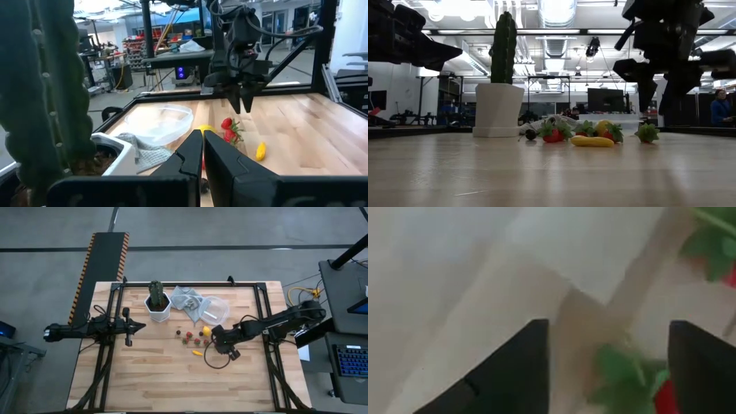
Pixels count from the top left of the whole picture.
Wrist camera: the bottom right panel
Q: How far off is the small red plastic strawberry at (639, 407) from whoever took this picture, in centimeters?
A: 15.2 cm
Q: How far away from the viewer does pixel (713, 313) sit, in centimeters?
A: 16.6 cm
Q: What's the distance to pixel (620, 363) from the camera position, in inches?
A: 6.2 in
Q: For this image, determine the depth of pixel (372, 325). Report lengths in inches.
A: 6.7 in
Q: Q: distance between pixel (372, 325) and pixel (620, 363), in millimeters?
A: 90 mm
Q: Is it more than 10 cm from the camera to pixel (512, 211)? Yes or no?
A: yes
